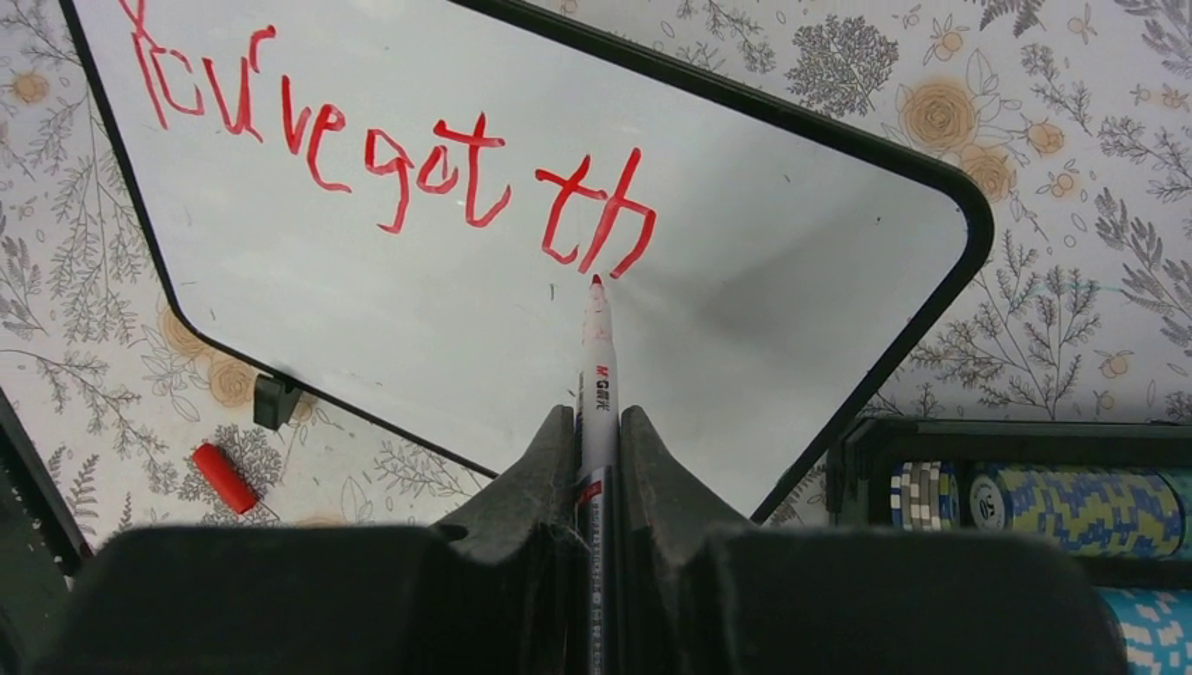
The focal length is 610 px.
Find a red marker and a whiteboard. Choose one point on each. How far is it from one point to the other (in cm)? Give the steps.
Red marker: pixel (234, 491), depth ~ 32.3 cm
Whiteboard: pixel (411, 310), depth ~ 24.2 cm
Difference across the image ~ 15.2 cm
Depth difference = 32.3 - 24.2 = 8.1 cm
Total distance = sqrt(difference across the image**2 + depth difference**2) = sqrt(15.2**2 + 8.1**2) = 17.2 cm
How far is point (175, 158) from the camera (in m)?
0.235
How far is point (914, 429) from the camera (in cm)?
26.8
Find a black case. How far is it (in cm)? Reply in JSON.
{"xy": [883, 442], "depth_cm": 26.8}
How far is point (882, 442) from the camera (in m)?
0.268
